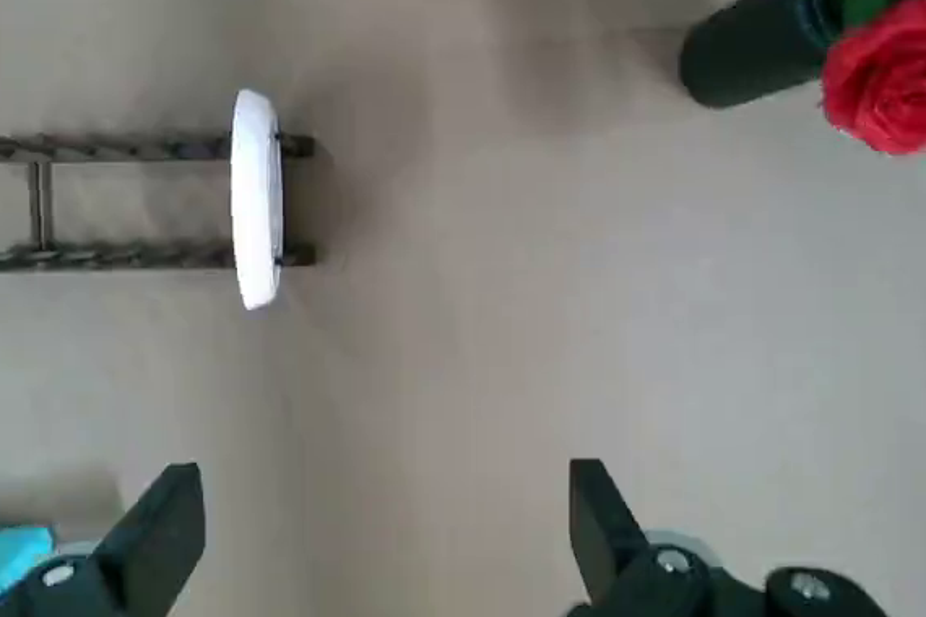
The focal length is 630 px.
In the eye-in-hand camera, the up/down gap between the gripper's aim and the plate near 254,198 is 5 centimeters up.
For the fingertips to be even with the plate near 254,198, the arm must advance 30 centimeters.
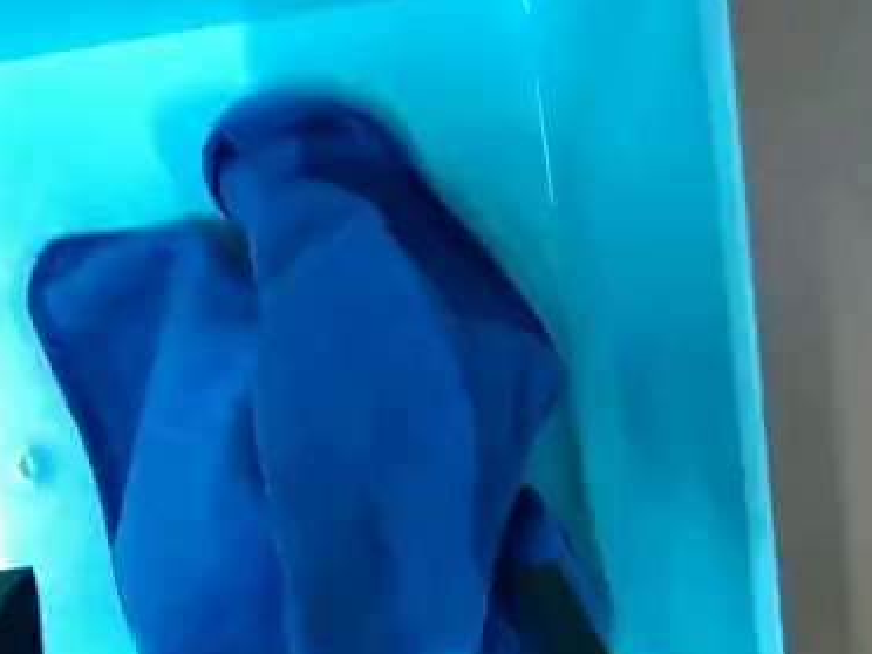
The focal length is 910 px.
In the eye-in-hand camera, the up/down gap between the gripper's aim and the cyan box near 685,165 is 7 centimeters up.
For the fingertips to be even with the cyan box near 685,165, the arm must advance 1 centimeter.
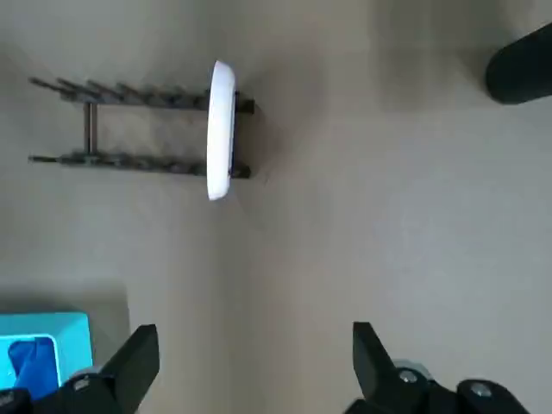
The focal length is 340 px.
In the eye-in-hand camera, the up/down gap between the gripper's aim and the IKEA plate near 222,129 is 12 centimeters up.
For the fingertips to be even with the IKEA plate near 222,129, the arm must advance 23 centimeters.
